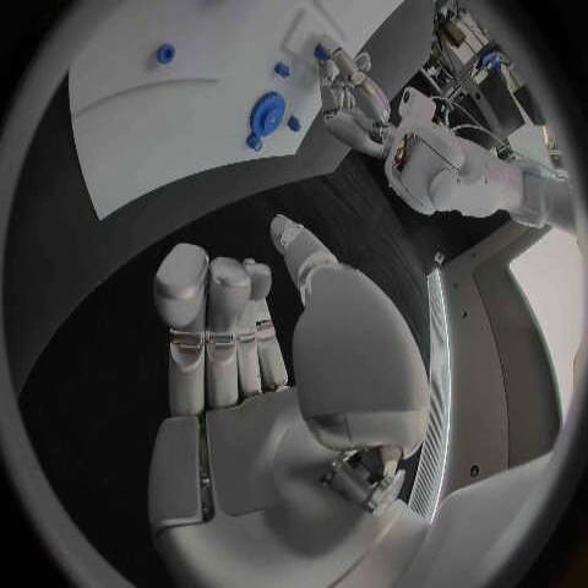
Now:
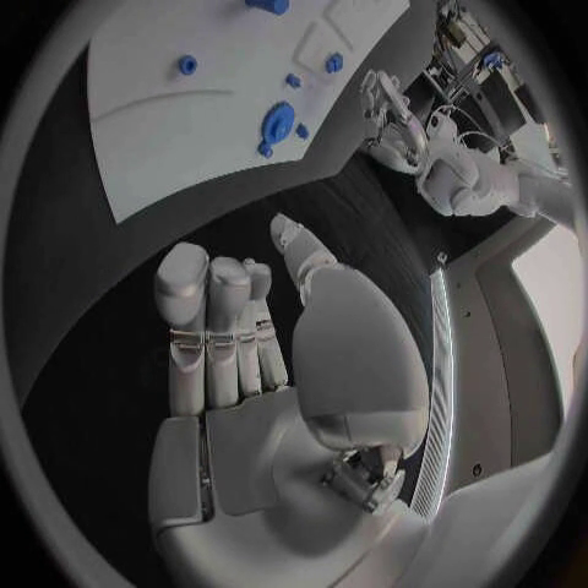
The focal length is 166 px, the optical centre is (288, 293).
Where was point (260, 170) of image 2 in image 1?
[250, 165]
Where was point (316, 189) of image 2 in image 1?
[313, 187]
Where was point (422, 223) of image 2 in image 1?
[419, 223]
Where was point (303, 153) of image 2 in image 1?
[296, 148]
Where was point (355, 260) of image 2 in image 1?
[353, 259]
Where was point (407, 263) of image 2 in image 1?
[404, 263]
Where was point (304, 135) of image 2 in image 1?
[296, 128]
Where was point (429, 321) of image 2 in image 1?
[426, 322]
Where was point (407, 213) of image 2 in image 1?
[405, 213]
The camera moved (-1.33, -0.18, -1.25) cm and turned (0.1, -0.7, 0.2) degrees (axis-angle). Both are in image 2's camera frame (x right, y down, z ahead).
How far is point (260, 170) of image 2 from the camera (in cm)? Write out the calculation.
In image 1: (250, 165)
Lens distortion: too large to triangulate
Depth ~ 28.9 cm
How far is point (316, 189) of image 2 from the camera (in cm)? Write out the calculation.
In image 1: (313, 187)
Lens distortion: too large to triangulate
Depth ~ 106.3 cm
